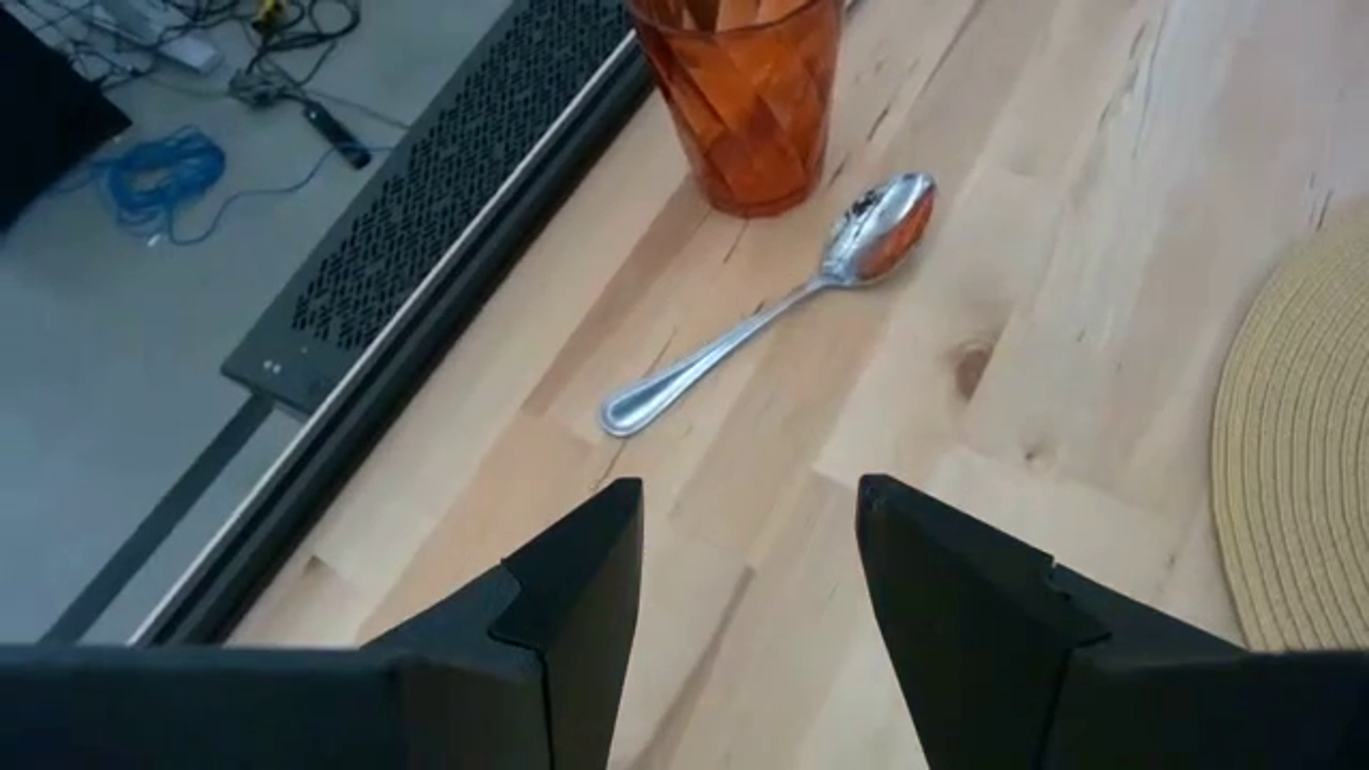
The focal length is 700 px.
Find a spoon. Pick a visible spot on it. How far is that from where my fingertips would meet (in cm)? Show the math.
Where the fingertips would meet: pixel (754, 513), depth ≈ 11.0 cm
Spoon: pixel (773, 321), depth ≈ 32.0 cm
Forward = object depth - fingertip depth = 32.0 - 11.0 = 21.0 cm
Right of the fingertips ≈ 2.8 cm
Down from the fingertips ≈ -5.1 cm
Total distance = √(forward² + right² + down²) = √(21.0² + 2.8² + (-5.1)²) = 21.8 cm
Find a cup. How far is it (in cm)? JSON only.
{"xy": [736, 97], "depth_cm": 28.0}
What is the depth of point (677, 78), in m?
0.28
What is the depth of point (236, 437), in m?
1.33
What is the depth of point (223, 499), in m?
1.27
